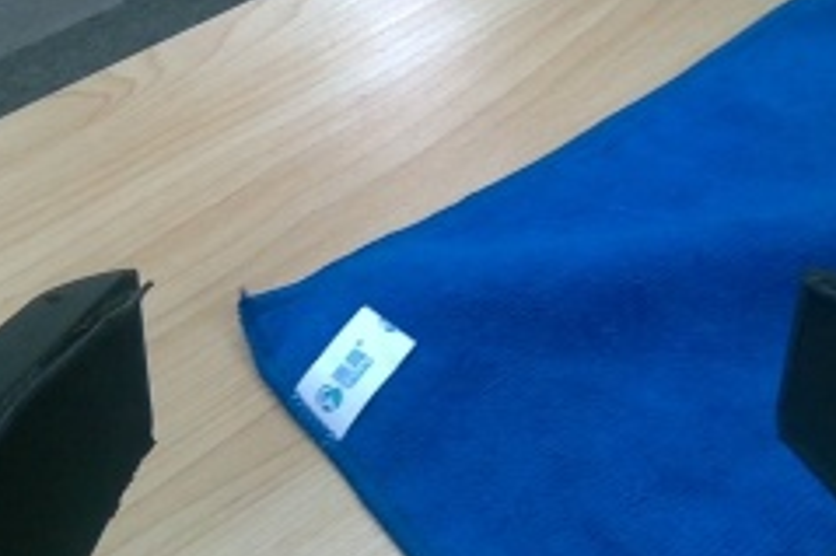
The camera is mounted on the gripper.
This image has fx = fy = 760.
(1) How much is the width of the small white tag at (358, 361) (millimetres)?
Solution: I'd estimate 20 millimetres.
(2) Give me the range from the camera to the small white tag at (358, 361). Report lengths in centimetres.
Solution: I'd say 22.5 centimetres.
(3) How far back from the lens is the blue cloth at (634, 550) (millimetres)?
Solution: That's 197 millimetres.
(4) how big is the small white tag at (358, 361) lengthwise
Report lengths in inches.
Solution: It's 1.3 inches long.
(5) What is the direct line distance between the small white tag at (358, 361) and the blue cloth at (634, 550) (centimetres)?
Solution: Somewhere around 9.0 centimetres.
